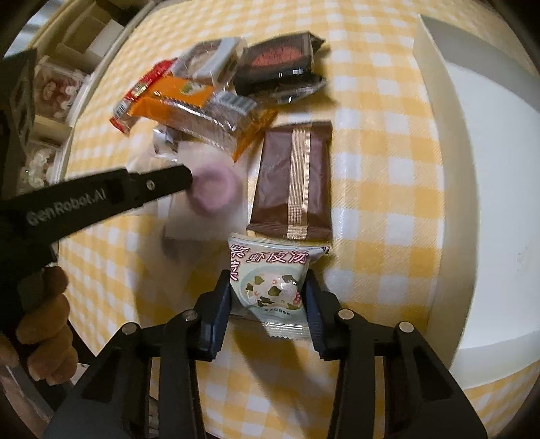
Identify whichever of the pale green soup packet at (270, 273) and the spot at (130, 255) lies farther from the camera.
The spot at (130, 255).

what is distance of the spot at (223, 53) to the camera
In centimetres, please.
14.8 cm.

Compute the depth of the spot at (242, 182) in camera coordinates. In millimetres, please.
146 mm.

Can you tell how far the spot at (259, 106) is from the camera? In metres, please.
0.138 m.

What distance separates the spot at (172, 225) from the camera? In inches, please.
6.3 in.

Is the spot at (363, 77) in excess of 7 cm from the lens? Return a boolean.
True

